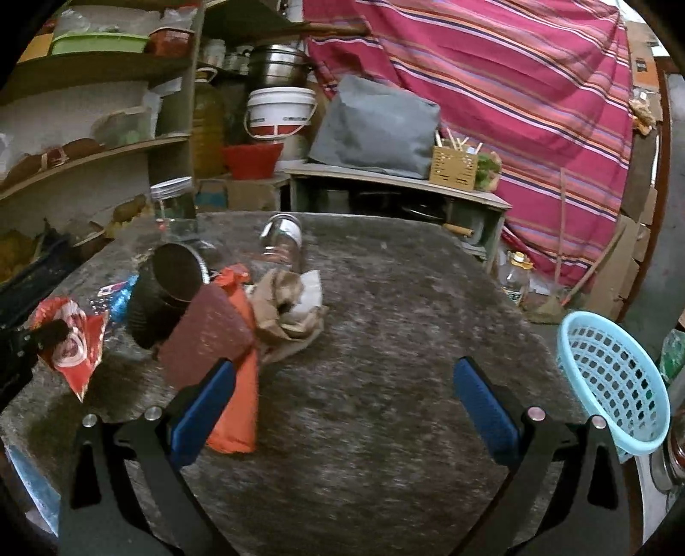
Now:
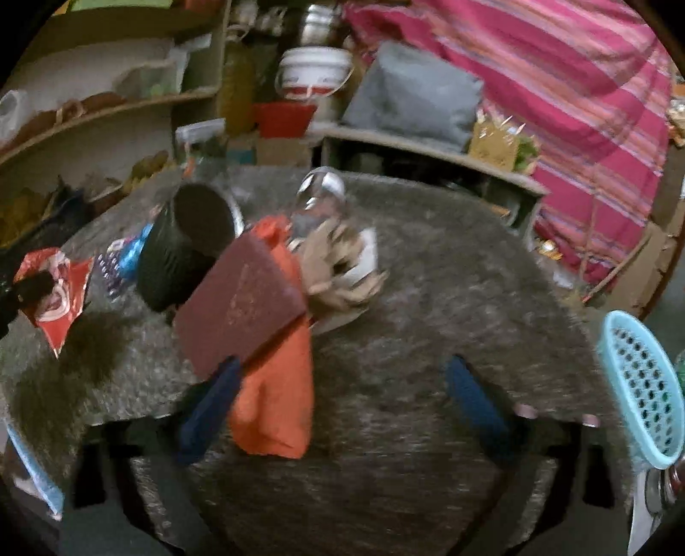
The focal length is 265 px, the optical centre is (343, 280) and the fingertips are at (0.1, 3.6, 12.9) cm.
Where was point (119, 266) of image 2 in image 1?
[110, 310]
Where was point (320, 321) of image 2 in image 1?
[275, 351]
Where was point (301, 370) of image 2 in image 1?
[249, 385]
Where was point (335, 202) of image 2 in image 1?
[291, 246]
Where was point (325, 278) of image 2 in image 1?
[272, 316]
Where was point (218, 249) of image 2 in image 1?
[190, 296]
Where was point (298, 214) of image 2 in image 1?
[257, 260]
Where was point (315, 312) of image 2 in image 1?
[269, 343]
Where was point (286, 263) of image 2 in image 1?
[241, 306]
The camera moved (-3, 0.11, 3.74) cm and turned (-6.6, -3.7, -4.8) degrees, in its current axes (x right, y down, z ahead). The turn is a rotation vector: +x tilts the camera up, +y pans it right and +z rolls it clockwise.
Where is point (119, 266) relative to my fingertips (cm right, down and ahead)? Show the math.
In image 1: (110, 310)
Lens distortion: too large to triangulate
Depth by eye ~ 16.2 cm
Right of the camera ~ -18.9 cm
Down from the camera ~ -1.2 cm
From the fingertips = (right, down, depth) - fingertips = (-18.9, -1.2, 16.2) - (0.1, 3.6, 12.9) = (-19.0, -4.8, 3.3) cm
Between the fingers? no
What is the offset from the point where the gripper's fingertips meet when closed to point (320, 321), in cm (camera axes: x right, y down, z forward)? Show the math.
In image 1: (275, 351)
Lens distortion: too large to triangulate
Depth by eye ~ 18.0 cm
Right of the camera = (x - centre x) * depth / focal length = (320 - 343) * 18.0 / 265 = -1.6 cm
Down from the camera = (y - centre y) * depth / focal length = (321 - 280) * 18.0 / 265 = 2.8 cm
From the fingertips = (right, down, depth) - fingertips = (-1.6, 2.8, 18.0) - (0.1, 3.6, 12.9) = (-1.7, -0.8, 5.1) cm
Between the fingers? no
